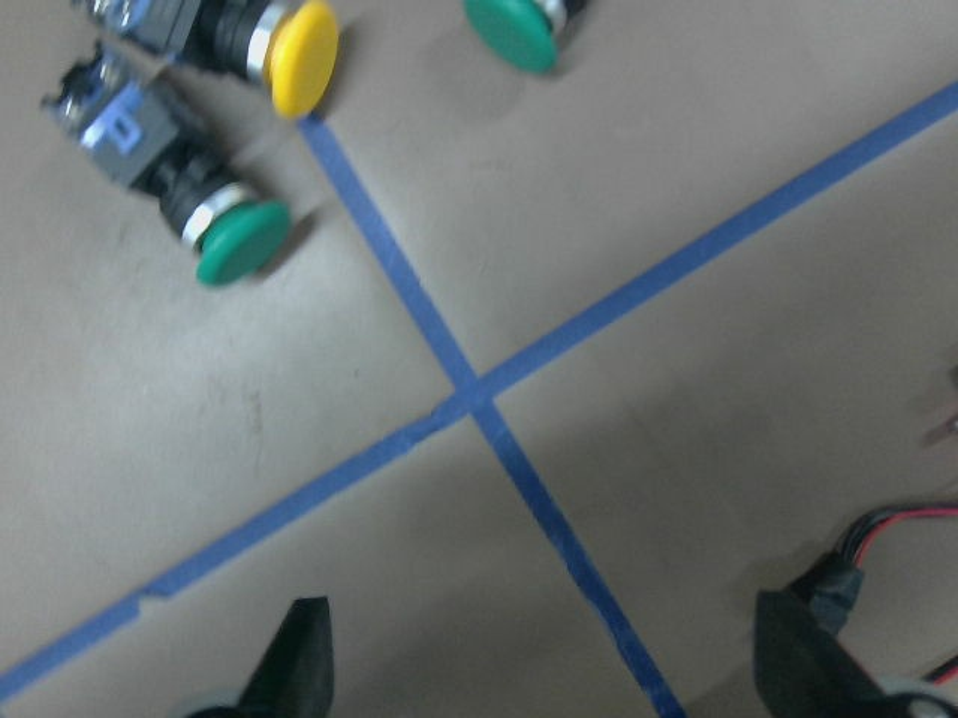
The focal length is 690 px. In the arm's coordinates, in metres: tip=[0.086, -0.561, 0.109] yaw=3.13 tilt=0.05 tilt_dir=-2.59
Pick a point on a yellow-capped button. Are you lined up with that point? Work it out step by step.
Yellow-capped button: at (304, 45)
Where the gripper would land: (503, 480)
Error right in the picture ≈ -0.064 m
Error up in the picture ≈ 0.156 m
Picture right, in the arm's axes = (cos(yaw), sin(yaw)) = (cos(3.13), sin(3.13)) = (-1.000, 0.012)
Picture up, in the arm's axes = (-sin(yaw), cos(yaw)) = (-0.012, -1.000)
Move = error right × picture right + error up × picture up = -0.064 × (-1.000, 0.012) + 0.156 × (-0.012, -1.000) = (0.062, -0.157) m
New position = tip + move = (0.086, -0.561) + (0.062, -0.157) = (0.148, -0.718) m
Length of the move = √(0.062² + (-0.157)²) = 0.169 m
Lined up (within 0.02 m)? 0.169 ≥ 0.02, so no
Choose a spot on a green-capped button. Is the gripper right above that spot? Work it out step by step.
Green-capped button: at (247, 235)
Where the gripper would land: (503, 480)
Error right in the picture ≈ -0.084 m
Error up in the picture ≈ 0.095 m
Picture right, in the arm's axes = (cos(yaw), sin(yaw)) = (cos(3.13), sin(3.13)) = (-1.000, 0.012)
Picture up, in the arm's axes = (-sin(yaw), cos(yaw)) = (-0.012, -1.000)
Move = error right × picture right + error up × picture up = -0.084 × (-1.000, 0.012) + 0.095 × (-0.012, -1.000) = (0.083, -0.096) m
New position = tip + move = (0.086, -0.561) + (0.083, -0.096) = (0.169, -0.657) m
Length of the move = √(0.083² + (-0.096)²) = 0.127 m
Lined up (within 0.02 m)? 0.127 ≥ 0.02, so no
